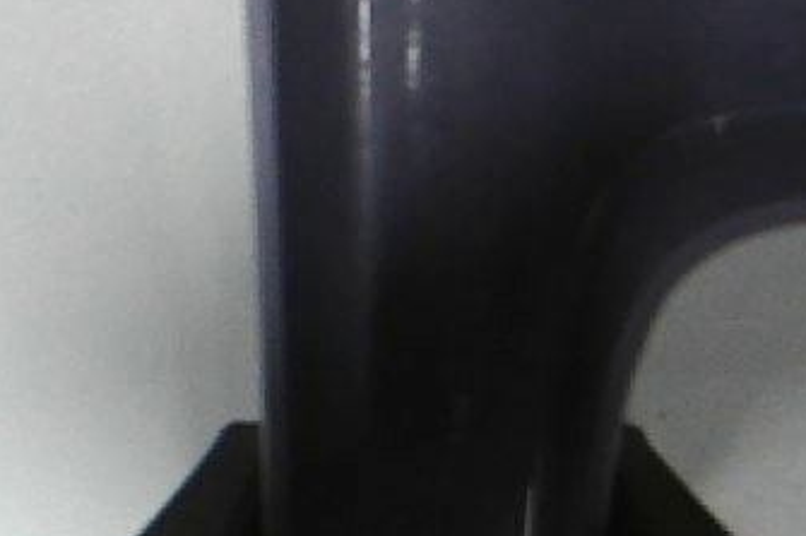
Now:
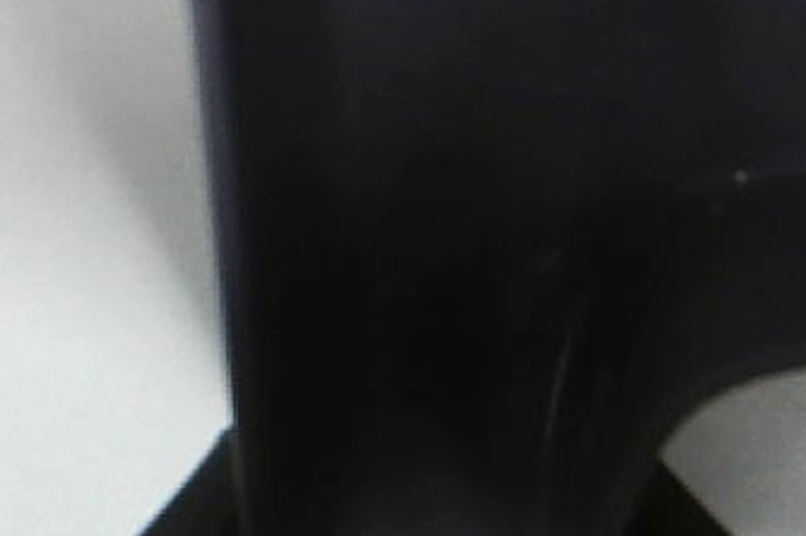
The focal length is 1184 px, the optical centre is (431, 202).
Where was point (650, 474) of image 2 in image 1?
on the gripper
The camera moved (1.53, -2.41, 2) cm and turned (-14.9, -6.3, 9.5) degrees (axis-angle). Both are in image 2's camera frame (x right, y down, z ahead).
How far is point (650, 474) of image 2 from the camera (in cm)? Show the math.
In image 1: it moves with the camera, so can't triangulate
Estimated depth: about 10.6 cm
